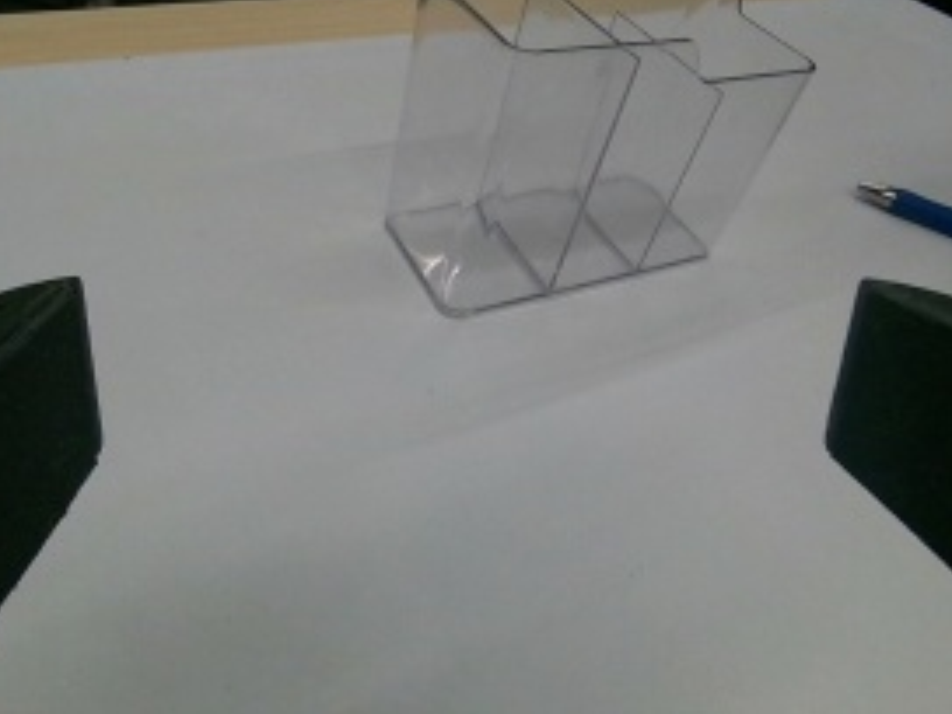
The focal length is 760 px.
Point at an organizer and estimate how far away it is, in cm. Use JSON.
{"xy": [600, 96], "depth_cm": 21.8}
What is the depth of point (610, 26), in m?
0.274
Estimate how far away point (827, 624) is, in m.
0.203
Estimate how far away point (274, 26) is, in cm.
44.2
